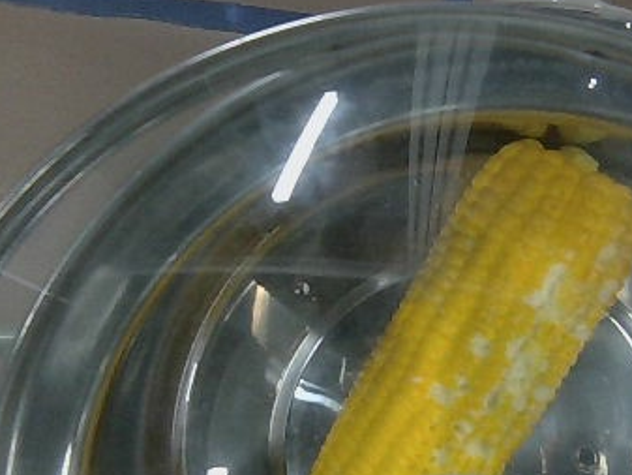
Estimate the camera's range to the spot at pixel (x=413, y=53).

7.6 inches

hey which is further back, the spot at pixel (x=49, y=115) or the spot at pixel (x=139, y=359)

the spot at pixel (x=49, y=115)

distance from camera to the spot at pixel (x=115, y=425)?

8.9 inches

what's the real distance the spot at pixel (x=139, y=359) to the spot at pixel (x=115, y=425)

0.7 inches

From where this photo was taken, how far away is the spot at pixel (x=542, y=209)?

8.8 inches

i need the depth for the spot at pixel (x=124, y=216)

7.6 inches

